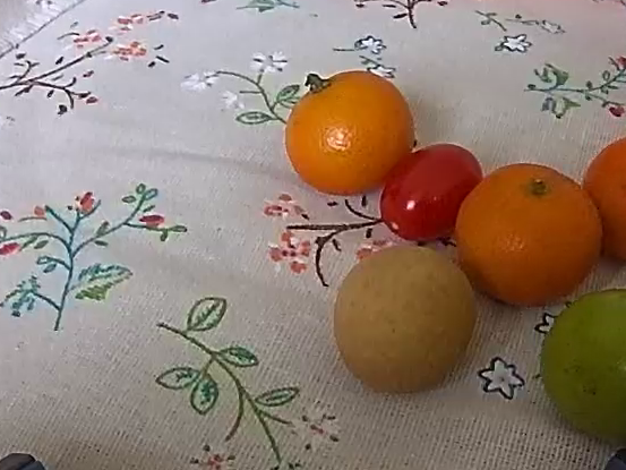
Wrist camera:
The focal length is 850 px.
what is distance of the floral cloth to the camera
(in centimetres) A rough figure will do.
~21 centimetres.
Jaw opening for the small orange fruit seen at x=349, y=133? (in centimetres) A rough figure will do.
~3 centimetres.
